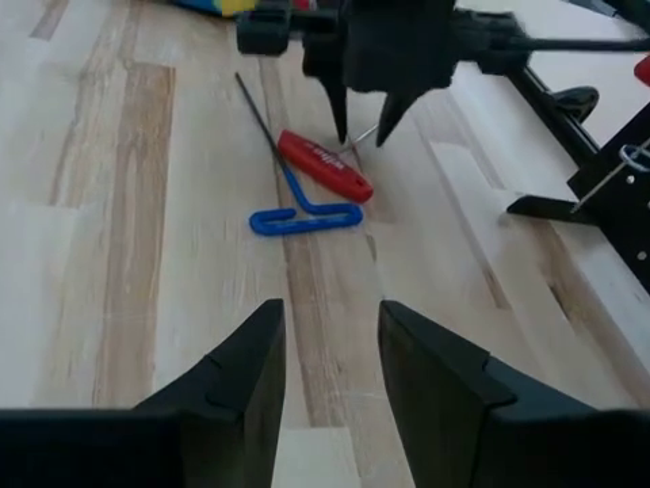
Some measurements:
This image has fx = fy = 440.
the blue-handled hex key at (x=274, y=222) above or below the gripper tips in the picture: above
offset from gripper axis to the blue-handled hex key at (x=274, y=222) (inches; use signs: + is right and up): -1, -1
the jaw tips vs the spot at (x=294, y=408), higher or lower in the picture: higher
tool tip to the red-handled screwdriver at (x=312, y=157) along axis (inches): 9
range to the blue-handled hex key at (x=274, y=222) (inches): 11
